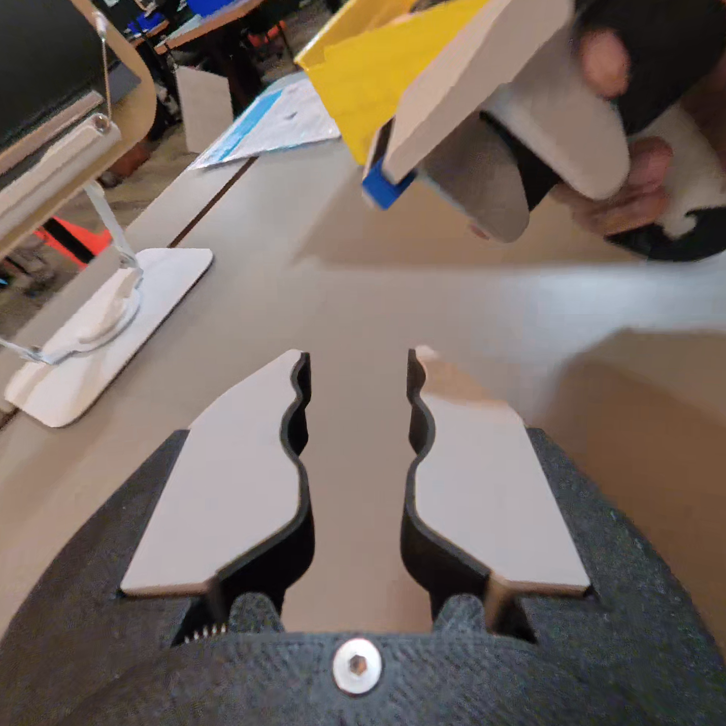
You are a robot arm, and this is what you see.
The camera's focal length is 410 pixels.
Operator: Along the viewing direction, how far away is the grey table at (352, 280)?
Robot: 320 mm
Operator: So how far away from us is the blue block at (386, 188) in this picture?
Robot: 118 mm
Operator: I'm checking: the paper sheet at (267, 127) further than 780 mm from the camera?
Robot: no
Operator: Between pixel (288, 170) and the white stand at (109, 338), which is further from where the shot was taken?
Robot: pixel (288, 170)
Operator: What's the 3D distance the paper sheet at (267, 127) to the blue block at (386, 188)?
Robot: 600 mm
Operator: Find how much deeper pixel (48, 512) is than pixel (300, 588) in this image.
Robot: 103 mm
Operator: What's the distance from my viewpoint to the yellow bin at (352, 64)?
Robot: 339 mm
